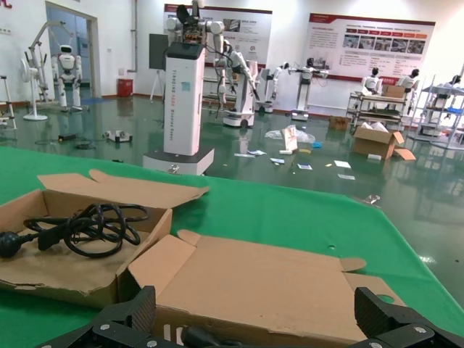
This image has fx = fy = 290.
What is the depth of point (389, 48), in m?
6.03
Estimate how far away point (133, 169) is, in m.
0.78
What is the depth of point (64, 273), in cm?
38.6
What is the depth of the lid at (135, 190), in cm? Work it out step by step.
True size ≈ 31.2 cm
Edges: (39, 175), (192, 199)
Apparent size = √((192 − 39)² + (199 − 175)²) = 155 px
Depth = focal length × true size ÷ apparent size = 290 × 31.2 ÷ 155 = 58.4 cm
